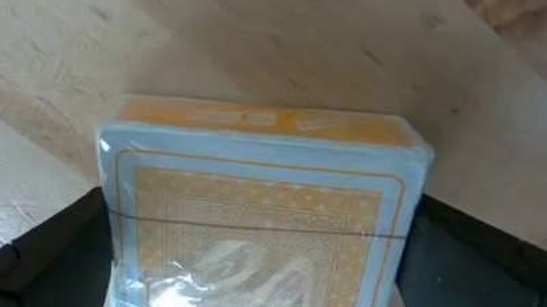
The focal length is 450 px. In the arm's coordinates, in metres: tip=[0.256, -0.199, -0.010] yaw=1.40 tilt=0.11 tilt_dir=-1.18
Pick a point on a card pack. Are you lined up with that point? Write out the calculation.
Card pack: pixel (256, 183)
Spot straight below the gripper: (252, 202)
Gap right in the picture ≈ 0.001 m
Gap up in the picture ≈ 0.014 m
Picture right, in the arm's axes = (cos(yaw), sin(yaw)) = (cos(1.40), sin(1.40)) = (0.170, 0.985)
Picture up, in the arm's axes = (-sin(yaw), cos(yaw)) = (-0.985, 0.170)
Move = gap right · picture right + gap up · picture up = 0.001 · (0.170, 0.985) + 0.014 · (-0.985, 0.170) = (-0.014, 0.003) m
New position = tip + move = (0.256, -0.199) + (-0.014, 0.003) = (0.242, -0.196) m
Length of the move = √((-0.014)² + 0.003²) = 0.014 m
Lined up (within 0.02 m)? 0.014 < 0.02, so yes
